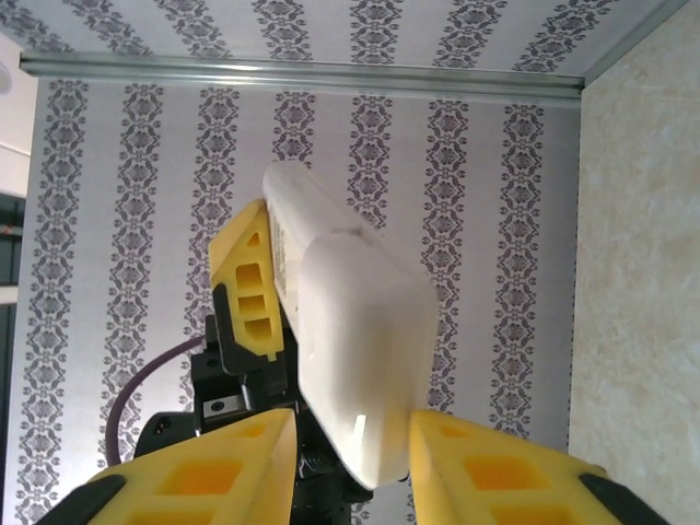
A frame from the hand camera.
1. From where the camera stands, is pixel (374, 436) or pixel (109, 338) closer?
Pixel (374, 436).
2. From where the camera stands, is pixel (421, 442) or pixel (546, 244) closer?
Pixel (421, 442).
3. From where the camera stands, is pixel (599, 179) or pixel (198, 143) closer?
Pixel (599, 179).
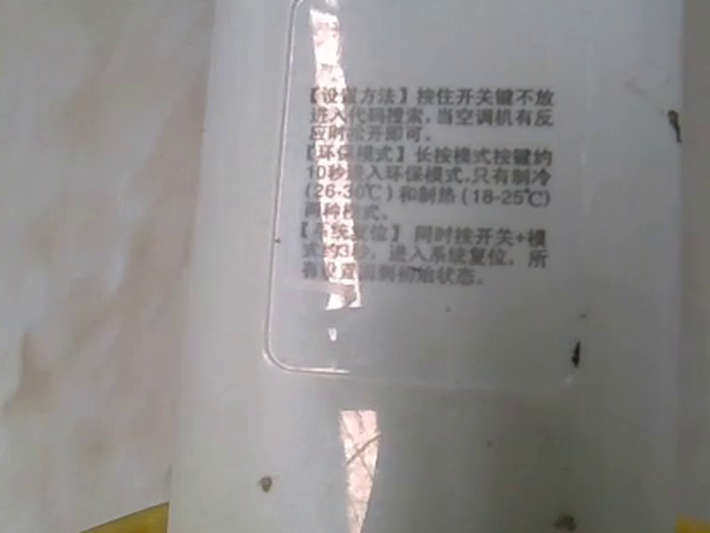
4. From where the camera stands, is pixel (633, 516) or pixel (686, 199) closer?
Pixel (633, 516).
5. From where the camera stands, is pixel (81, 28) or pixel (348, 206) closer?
Pixel (348, 206).
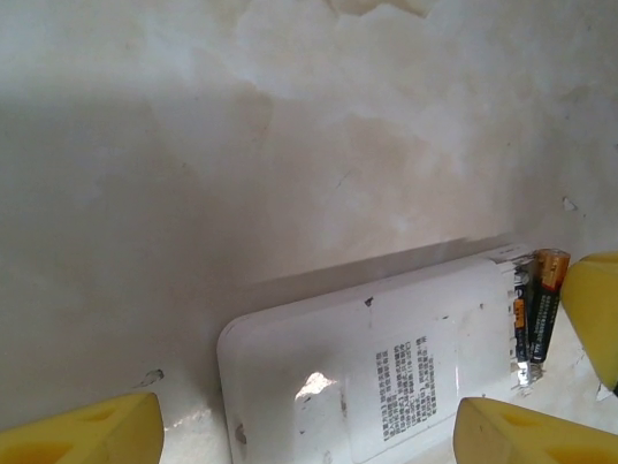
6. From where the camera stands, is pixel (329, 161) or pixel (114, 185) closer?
Pixel (114, 185).
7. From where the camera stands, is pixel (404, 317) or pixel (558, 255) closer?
Pixel (404, 317).
